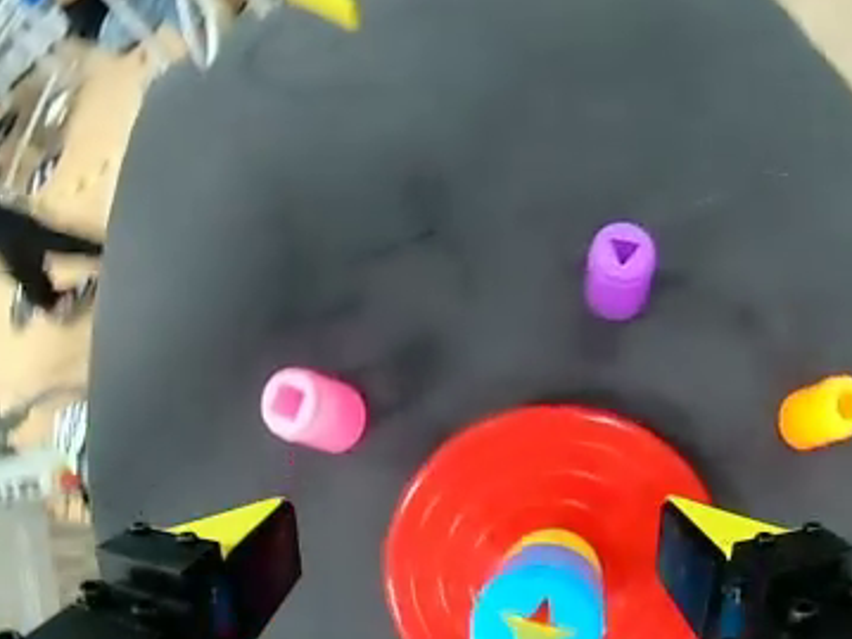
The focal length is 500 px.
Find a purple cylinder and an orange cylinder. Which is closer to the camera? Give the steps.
Purple cylinder: pixel (620, 262), depth: about 24.3 cm
Orange cylinder: pixel (824, 412), depth: about 19.5 cm
Depths: 19.5 < 24.3
Closer to the camera: orange cylinder
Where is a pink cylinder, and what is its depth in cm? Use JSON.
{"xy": [309, 407], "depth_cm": 23.1}
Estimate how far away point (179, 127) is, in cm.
40.6
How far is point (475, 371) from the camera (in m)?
0.277
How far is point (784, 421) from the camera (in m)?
0.233
